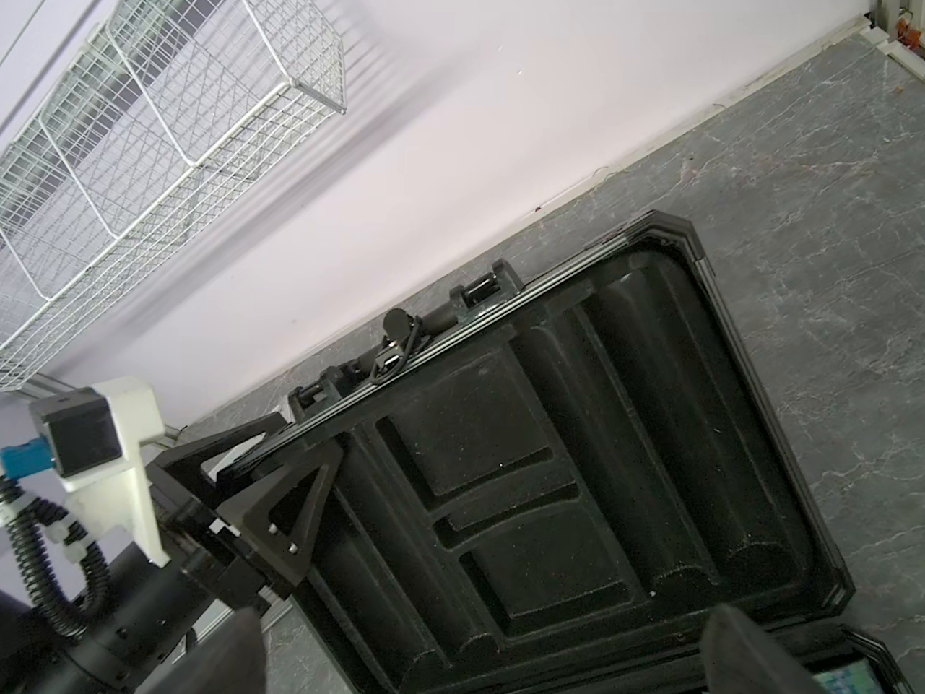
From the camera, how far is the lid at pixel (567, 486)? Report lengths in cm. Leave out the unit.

25.1

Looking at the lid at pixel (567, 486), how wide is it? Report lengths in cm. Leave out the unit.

26.9

